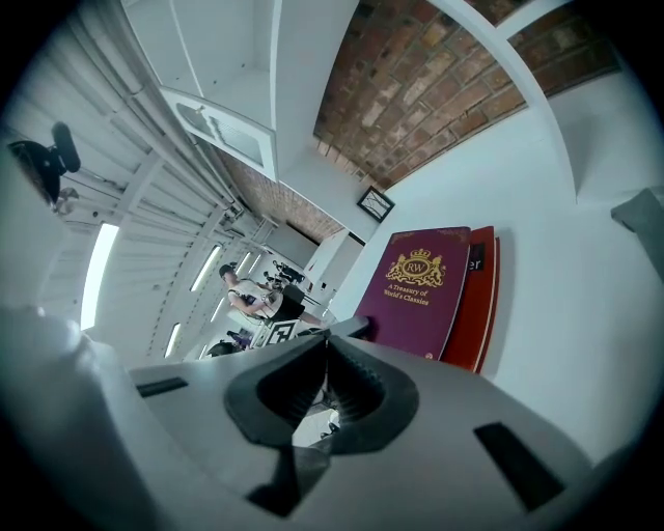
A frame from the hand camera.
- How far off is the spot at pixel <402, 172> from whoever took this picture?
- 61.0 cm.
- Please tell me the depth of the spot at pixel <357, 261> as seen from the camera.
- 72.2 cm.
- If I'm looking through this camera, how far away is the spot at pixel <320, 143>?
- 70.3 cm.
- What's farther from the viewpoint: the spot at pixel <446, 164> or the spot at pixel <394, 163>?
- The spot at pixel <394, 163>.
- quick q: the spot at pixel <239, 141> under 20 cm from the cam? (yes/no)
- No.
